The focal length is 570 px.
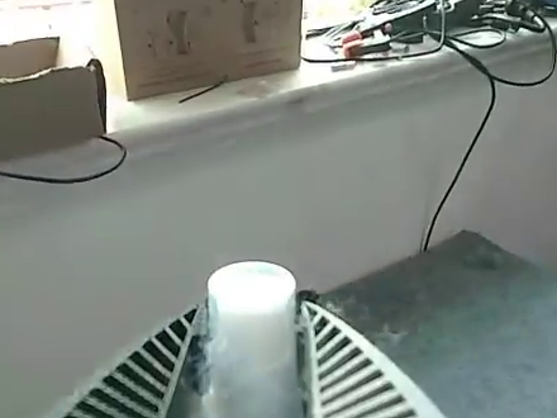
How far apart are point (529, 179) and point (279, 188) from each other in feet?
1.44

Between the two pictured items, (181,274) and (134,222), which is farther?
(181,274)

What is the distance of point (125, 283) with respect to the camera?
49.9 centimetres

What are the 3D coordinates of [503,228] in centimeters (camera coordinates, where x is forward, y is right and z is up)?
(84.0, 31.7, -2.9)

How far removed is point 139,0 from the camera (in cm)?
45.1

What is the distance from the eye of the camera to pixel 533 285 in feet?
2.20

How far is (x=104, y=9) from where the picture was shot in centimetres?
45.3

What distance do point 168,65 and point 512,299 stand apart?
0.45m

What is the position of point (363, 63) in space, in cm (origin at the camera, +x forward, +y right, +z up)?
(57.1, 8.2, 14.1)

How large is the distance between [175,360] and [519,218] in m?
0.83

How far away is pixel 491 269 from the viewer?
0.71 meters

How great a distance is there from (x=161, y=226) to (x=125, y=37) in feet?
0.53

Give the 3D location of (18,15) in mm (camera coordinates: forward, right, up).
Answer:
(799, -368, 273)

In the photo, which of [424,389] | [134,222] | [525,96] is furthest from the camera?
[525,96]

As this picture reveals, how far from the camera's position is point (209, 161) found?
0.51 metres

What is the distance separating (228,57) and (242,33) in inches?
0.94

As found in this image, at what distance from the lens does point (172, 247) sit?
51.7 cm

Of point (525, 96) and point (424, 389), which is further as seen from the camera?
point (525, 96)

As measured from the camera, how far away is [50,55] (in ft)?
1.47

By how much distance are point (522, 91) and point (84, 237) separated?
22.50 inches

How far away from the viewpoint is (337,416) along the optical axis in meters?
0.10

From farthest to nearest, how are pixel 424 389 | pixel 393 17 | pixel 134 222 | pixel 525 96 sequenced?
pixel 525 96
pixel 393 17
pixel 424 389
pixel 134 222

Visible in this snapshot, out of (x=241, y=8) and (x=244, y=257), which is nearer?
(x=241, y=8)
